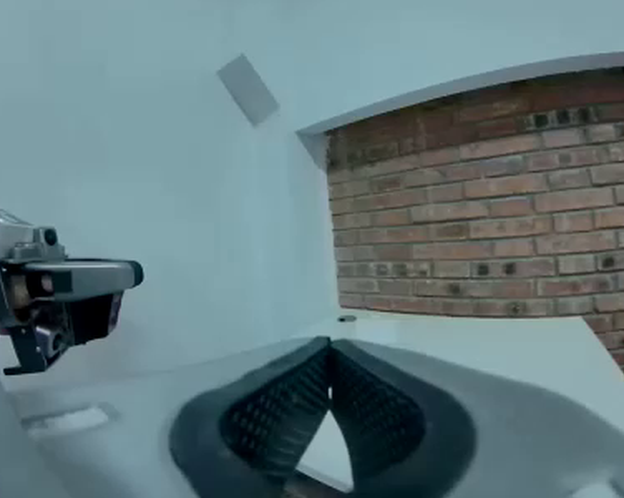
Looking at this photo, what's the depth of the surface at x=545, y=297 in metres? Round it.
0.56 metres
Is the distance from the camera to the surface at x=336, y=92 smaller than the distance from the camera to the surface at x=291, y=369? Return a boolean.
False
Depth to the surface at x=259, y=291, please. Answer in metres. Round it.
0.86 metres
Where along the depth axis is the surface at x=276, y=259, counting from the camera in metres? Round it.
0.87 metres
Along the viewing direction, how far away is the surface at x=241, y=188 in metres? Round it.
0.81 metres
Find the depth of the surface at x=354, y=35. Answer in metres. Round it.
0.64 metres
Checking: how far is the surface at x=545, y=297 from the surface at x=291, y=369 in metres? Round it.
0.84 metres
